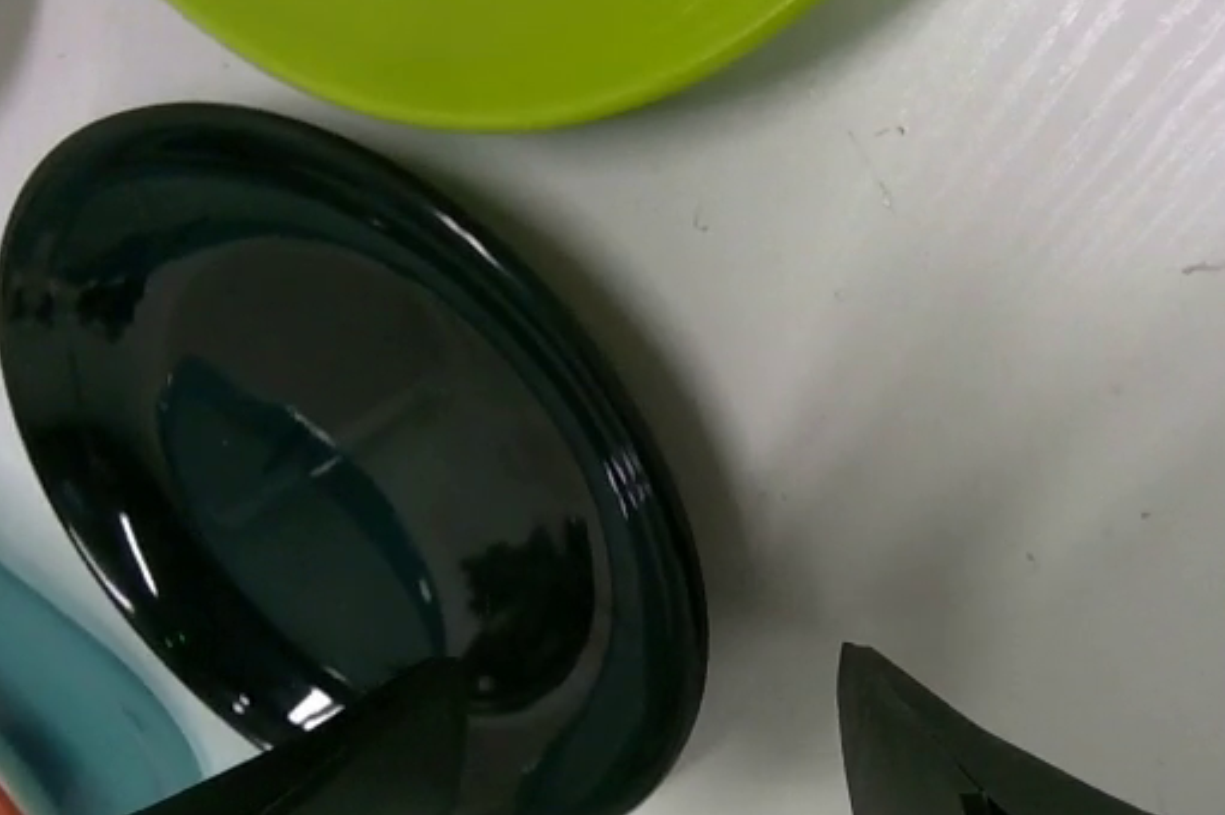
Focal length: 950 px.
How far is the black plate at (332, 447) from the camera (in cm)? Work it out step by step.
Real size: about 14.5 cm
Opposite edges: (43, 163), (658, 778)
Size in pixels = sqrt((658 - 43)^2 + (778 - 163)^2) = 870 px
Distance from the camera = focal length * real size / size in pixels = 950 * 14.5 / 870 = 15.8 cm
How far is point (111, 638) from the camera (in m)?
0.26
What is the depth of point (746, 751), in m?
0.18
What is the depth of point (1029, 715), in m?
0.15
